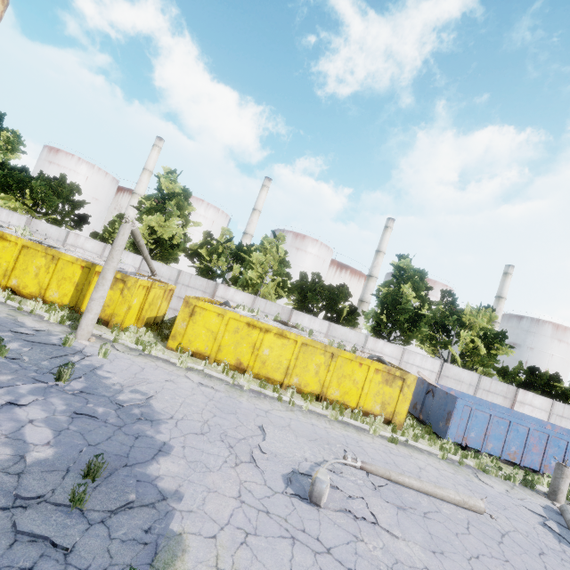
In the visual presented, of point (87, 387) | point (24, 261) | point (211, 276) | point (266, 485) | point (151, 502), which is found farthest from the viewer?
point (211, 276)

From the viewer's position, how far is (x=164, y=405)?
7.86m

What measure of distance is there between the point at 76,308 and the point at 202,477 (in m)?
11.6

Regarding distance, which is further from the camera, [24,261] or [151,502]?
[24,261]

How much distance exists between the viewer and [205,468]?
5.82 meters

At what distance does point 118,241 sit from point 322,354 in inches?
390

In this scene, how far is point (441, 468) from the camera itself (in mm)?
10336

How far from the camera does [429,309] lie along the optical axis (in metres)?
24.7

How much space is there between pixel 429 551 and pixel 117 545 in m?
5.78

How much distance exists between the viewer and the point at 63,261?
13531mm

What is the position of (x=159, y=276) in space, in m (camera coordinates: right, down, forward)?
(-9.10, -0.62, 20.73)

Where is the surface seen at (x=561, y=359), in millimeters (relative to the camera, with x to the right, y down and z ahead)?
(49577, 13332, 51094)

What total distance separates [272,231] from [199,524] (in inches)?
796

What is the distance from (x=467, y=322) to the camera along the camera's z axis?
24.6m

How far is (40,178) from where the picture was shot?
23.7 meters

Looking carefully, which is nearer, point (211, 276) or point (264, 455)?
point (264, 455)

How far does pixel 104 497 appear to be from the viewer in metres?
4.35

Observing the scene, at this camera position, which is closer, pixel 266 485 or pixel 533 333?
pixel 266 485

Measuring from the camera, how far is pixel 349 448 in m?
9.23

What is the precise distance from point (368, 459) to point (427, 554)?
10.9ft

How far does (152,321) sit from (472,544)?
1624cm

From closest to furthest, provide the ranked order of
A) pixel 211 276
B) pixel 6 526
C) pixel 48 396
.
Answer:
pixel 6 526
pixel 48 396
pixel 211 276

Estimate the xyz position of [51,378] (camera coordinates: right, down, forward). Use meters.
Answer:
(-5.80, 2.33, 7.07)
